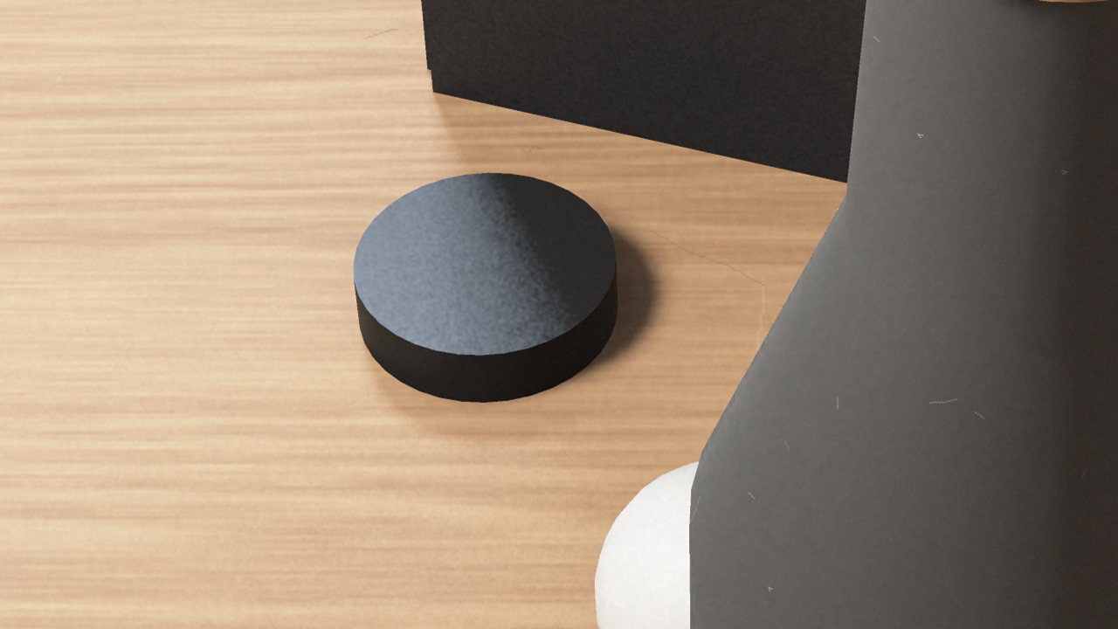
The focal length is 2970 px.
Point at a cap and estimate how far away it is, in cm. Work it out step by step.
Position in the image: (486, 286)
Endpoints: (356, 298), (616, 276)
Size in the image = sqrt((616 - 356)^2 + (298 - 276)^2) = 261 px
Real size: about 4.4 cm
Distance from the camera = focal length * real size / size in the image = 2970 * 4.4 / 261 = 50.1 cm
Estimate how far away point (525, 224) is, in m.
0.507
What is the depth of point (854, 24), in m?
0.503
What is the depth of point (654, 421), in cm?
48.9
